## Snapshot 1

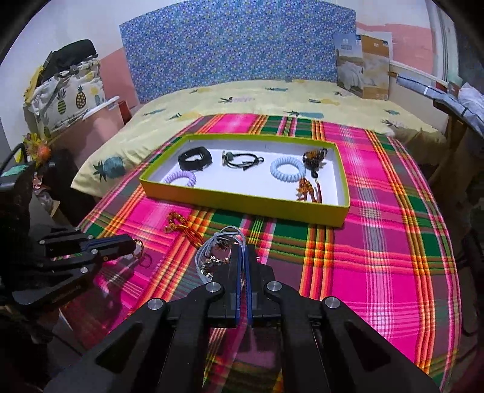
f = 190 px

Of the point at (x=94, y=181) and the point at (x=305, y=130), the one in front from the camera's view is the point at (x=305, y=130).
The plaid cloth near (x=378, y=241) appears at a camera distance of 171 mm.
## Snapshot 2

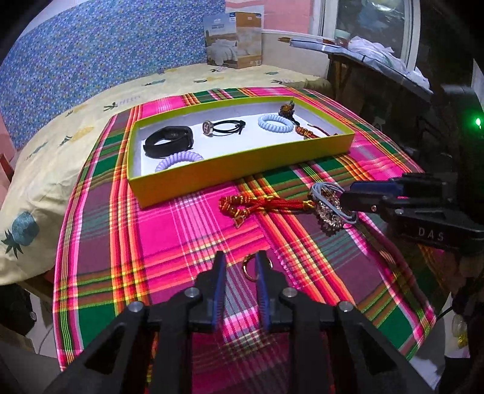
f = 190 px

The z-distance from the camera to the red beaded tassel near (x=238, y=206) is 160 mm.
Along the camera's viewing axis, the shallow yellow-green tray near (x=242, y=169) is 173 mm out.
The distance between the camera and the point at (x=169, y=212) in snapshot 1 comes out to 237 mm.
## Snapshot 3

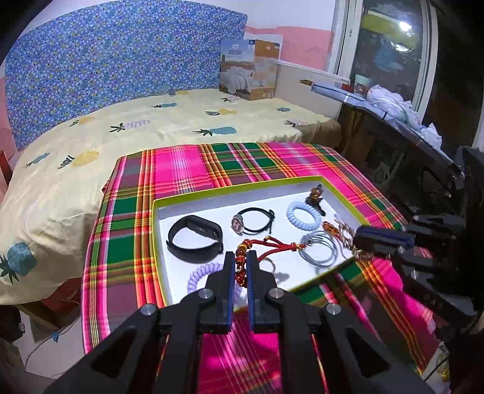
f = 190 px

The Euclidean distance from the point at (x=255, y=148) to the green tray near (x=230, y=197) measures 213 mm.
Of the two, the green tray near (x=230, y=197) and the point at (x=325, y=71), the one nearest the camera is the green tray near (x=230, y=197).
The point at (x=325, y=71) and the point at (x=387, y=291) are 1475 mm apart.
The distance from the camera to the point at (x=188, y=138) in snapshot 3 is 593 mm.
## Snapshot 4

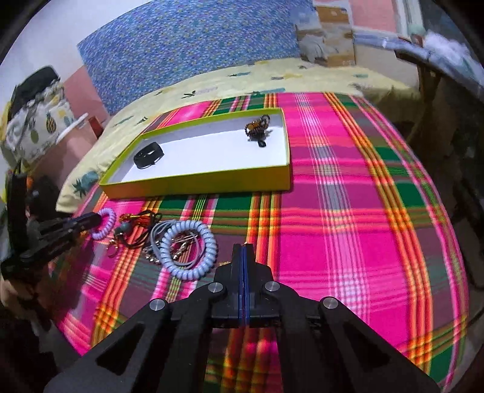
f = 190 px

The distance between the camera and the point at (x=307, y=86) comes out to 646 mm.
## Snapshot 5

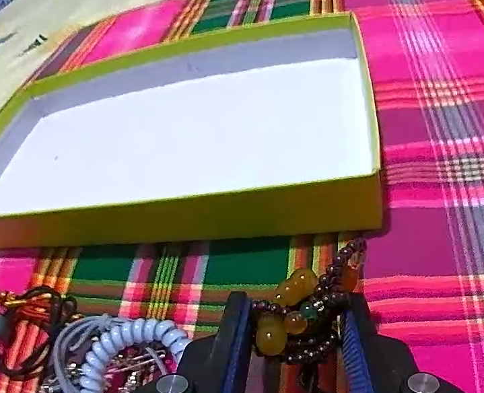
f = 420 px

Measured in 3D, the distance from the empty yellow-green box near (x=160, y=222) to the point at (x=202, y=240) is 23 mm.
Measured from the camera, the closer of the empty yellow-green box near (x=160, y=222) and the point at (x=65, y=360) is the point at (x=65, y=360).
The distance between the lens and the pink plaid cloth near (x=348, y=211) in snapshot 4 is 159 mm.
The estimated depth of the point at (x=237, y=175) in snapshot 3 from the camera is 334 mm.
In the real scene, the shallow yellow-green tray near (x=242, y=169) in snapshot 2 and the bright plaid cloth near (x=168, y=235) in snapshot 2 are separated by 89 mm, point to point.
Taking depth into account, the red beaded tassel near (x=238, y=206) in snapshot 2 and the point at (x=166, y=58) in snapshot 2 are 1571 mm apart.
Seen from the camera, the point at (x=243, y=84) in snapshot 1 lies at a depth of 1183 mm.
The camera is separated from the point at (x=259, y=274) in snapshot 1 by 88 mm.
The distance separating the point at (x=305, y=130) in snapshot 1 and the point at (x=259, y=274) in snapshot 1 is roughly 380 mm.
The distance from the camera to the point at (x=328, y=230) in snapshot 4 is 151 mm.
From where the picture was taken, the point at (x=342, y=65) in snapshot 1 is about 1027 mm away.
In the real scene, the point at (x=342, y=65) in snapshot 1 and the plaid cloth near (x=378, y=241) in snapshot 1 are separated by 1594 mm, point to point.
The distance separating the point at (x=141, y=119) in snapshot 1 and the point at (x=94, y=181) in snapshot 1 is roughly 480 mm.
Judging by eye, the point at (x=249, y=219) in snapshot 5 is 172 mm from the camera.
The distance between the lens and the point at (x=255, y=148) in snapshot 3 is 424 mm.
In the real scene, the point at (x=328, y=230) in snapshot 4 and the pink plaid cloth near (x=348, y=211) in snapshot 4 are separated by 31 mm, point to point.
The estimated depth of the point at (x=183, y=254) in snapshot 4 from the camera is 166 mm.
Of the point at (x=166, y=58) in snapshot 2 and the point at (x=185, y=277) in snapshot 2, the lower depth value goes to the point at (x=185, y=277) in snapshot 2.
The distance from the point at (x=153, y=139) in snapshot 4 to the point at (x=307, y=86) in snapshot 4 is 672 mm.
